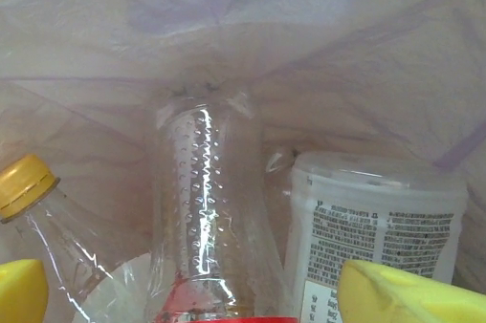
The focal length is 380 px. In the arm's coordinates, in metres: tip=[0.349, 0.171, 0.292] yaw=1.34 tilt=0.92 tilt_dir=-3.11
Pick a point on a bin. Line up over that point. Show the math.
Bin: pixel (354, 20)
Going straight down, the gripper lands at: (239, 289)
Error right in the picture ~ 0.051 m
Error up in the picture ~ 0.078 m
Picture right, in the arm's axes = (cos(yaw), sin(yaw)) = (cos(1.34), sin(1.34)) = (0.229, 0.973)
Picture up, in the arm's axes = (-sin(yaw), cos(yaw)) = (-0.973, 0.229)
Move = error right * picture right + error up * picture up = 0.051 * (0.229, 0.973) + 0.078 * (-0.973, 0.229) = (-0.064, 0.067) m
Goal = tip + move = (0.349, 0.171) + (-0.064, 0.067) = (0.285, 0.238) m
Length of the move = sqrt((-0.064)**2 + 0.067**2) = 0.093 m
Lined up before moving (within 0.02 m)? 0.093 >= 0.02, so no
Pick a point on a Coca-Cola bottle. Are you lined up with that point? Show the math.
Coca-Cola bottle: pixel (222, 317)
Going straight down, the gripper lands at: (239, 289)
Error right in the picture ~ -0.005 m
Error up in the picture ~ -0.010 m
Picture right, in the arm's axes = (cos(yaw), sin(yaw)) = (cos(1.34), sin(1.34)) = (0.229, 0.973)
Picture up, in the arm's axes = (-sin(yaw), cos(yaw)) = (-0.973, 0.229)
Move = error right * picture right + error up * picture up = -0.005 * (0.229, 0.973) + (-0.010) * (-0.973, 0.229) = (0.009, -0.007) m
Goal = tip + move = (0.349, 0.171) + (0.009, -0.007) = (0.358, 0.164) m
Length of the move = sqrt(0.009**2 + (-0.007)**2) = 0.011 m
Lined up (within 0.02 m)? 0.011 < 0.02, so yes
